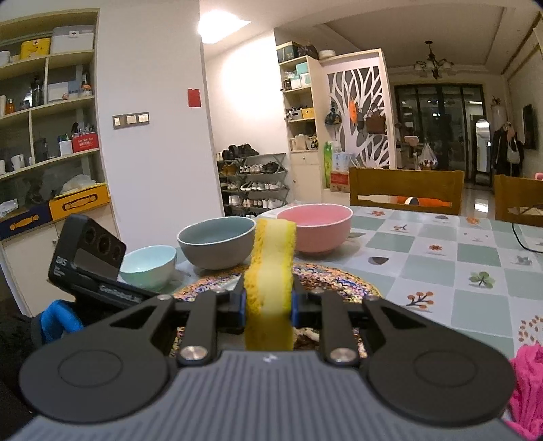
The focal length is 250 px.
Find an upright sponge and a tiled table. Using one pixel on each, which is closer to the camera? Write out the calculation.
Upright sponge: at (272, 268), depth: about 12.1 cm
Tiled table: at (475, 264), depth: about 35.1 cm
Compare the depths: 12.1 < 35.1
Closer to the camera: upright sponge
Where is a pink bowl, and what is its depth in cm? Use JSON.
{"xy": [313, 231], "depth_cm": 45.0}
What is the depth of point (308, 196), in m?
2.944
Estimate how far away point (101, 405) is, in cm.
3.1
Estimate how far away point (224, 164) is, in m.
3.401
